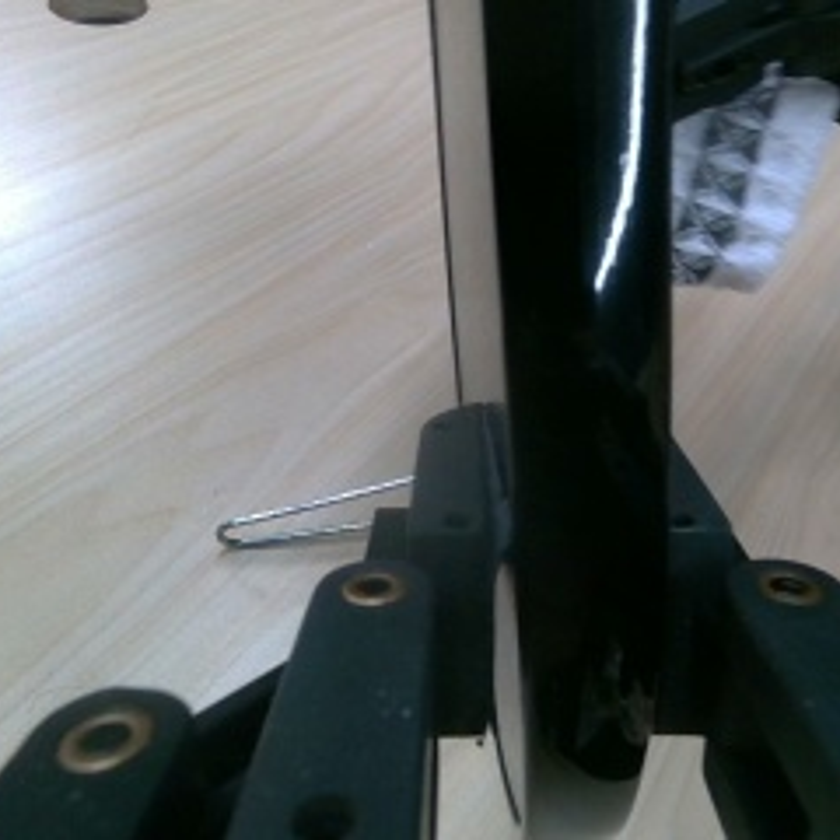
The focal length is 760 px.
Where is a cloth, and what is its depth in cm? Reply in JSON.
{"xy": [750, 145], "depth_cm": 17.7}
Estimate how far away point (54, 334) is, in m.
0.259
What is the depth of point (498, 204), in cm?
6.1
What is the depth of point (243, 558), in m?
0.219
